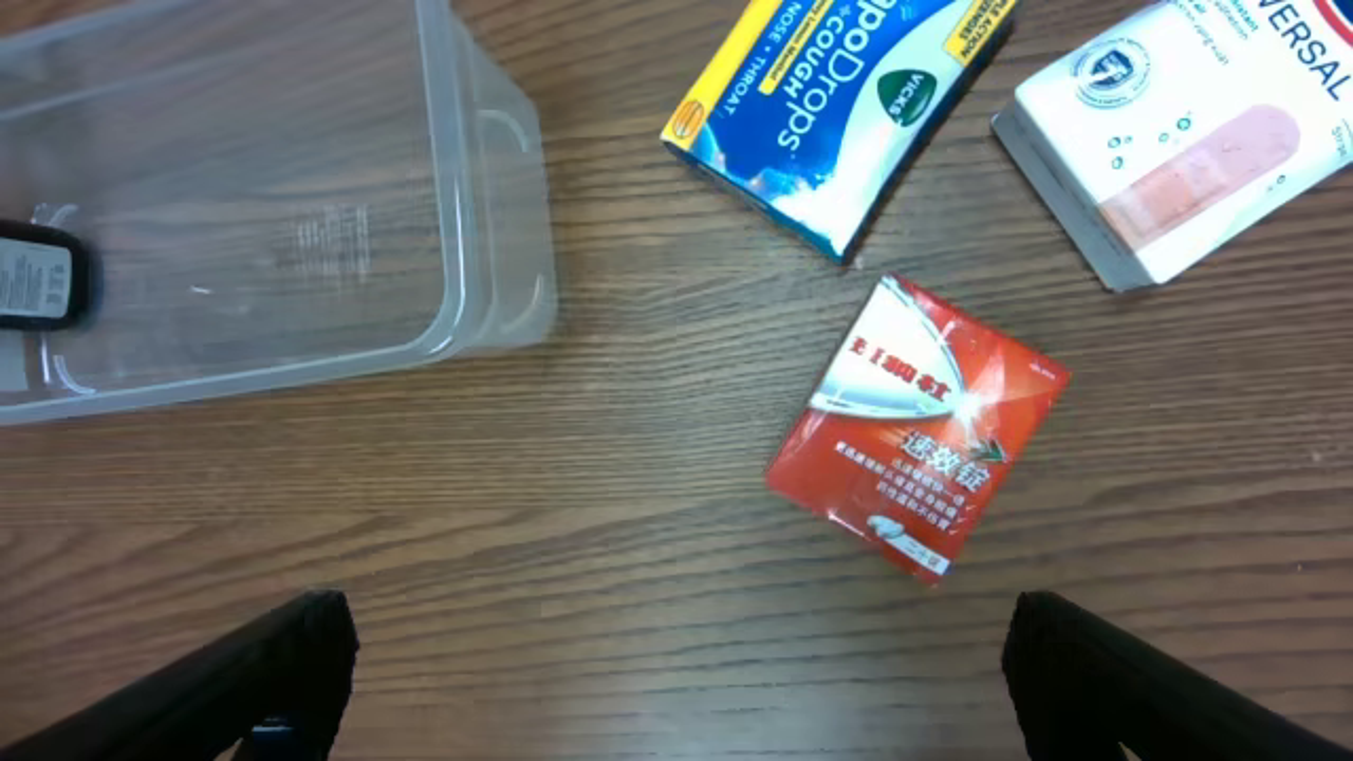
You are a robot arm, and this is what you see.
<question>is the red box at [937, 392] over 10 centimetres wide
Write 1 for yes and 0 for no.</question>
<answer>0</answer>
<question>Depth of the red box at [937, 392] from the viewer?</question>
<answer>Around 9.2 inches.</answer>
